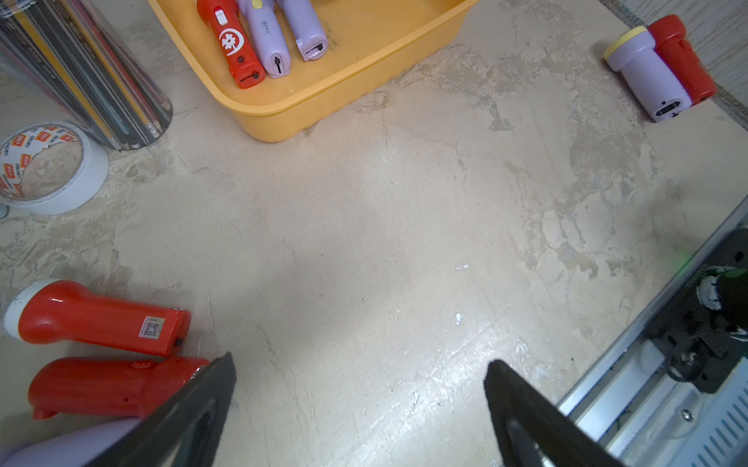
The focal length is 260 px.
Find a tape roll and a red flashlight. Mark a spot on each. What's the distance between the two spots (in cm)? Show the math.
Tape roll: pixel (66, 130), depth ~ 27.9 cm
Red flashlight: pixel (115, 388), depth ~ 19.9 cm
Difference across the image ~ 24.9 cm
Depth difference = 27.9 - 19.9 = 8.0 cm
Total distance = sqrt(difference across the image**2 + depth difference**2) = sqrt(24.9**2 + 8.0**2) = 26.2 cm
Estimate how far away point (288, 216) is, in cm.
28.2
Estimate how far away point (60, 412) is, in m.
0.20
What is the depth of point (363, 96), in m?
0.34
